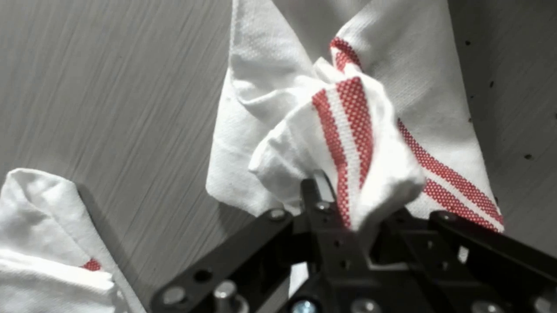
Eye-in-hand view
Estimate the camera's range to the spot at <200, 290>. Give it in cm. Roughly 8.3 cm.
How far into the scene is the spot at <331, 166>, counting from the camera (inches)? Roughly 5.6 in.
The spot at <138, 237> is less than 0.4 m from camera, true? Yes.
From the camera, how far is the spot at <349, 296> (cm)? Roughly 7.5 cm.
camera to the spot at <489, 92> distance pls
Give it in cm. Roughly 19.0 cm.
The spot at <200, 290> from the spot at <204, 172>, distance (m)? Roughly 0.144 m.
